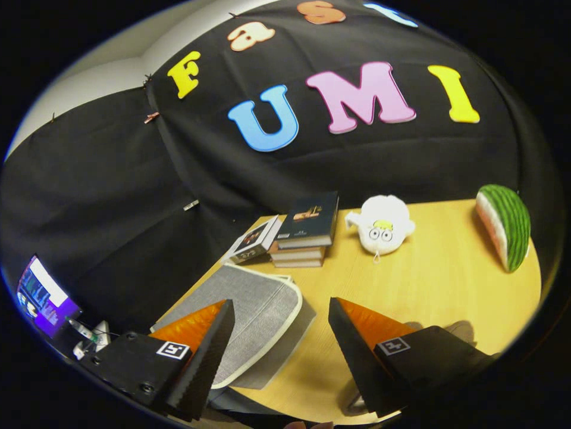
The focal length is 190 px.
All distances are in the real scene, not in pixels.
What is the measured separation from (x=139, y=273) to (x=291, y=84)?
4.118 feet

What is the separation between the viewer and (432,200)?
2.200 feet

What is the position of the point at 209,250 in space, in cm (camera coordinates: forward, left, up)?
(115.1, 48.4, -25.8)

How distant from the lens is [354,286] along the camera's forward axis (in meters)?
0.428

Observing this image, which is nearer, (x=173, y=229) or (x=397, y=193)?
(x=397, y=193)

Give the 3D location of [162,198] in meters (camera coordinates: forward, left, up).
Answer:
(0.980, 0.716, 0.117)

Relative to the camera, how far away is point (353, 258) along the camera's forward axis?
1.722 feet

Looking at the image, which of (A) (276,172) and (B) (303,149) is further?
(A) (276,172)

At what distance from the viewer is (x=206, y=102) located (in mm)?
777

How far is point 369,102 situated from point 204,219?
113.8 centimetres

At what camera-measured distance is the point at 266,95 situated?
2.227 ft

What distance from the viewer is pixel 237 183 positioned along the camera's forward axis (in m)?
1.003

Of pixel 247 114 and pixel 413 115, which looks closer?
pixel 413 115

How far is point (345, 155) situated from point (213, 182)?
0.739 meters

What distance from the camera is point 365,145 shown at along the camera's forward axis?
0.674 m

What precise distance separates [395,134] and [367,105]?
0.164 meters

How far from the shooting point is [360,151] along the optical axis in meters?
0.697
